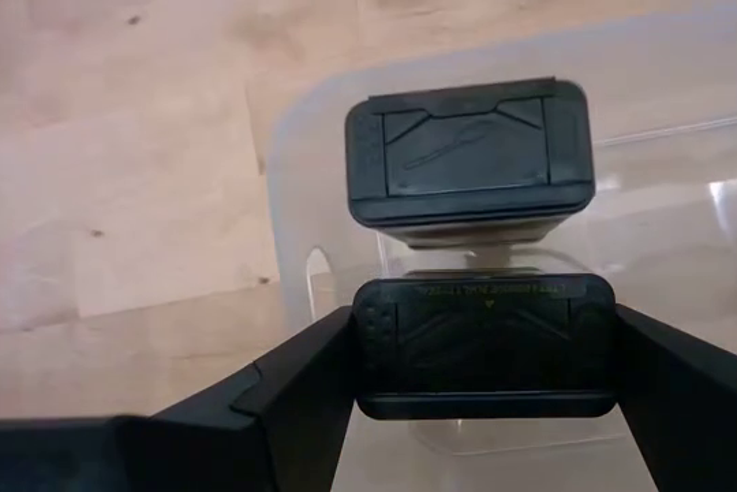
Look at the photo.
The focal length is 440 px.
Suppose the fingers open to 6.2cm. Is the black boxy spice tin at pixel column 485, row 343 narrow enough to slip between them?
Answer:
yes
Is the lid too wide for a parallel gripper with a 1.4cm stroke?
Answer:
yes
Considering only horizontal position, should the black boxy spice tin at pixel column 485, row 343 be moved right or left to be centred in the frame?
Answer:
left
